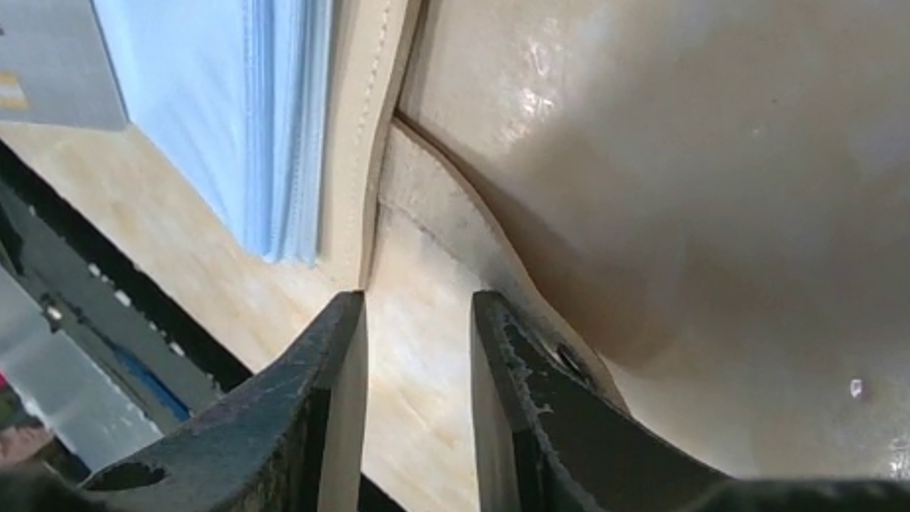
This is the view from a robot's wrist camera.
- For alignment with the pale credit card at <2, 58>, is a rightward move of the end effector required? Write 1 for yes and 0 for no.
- 0
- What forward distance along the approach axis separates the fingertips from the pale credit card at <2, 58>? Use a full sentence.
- Moving straight along its axis, the tool tip reaches the level of the pale credit card at <2, 58> after 0.063 m.
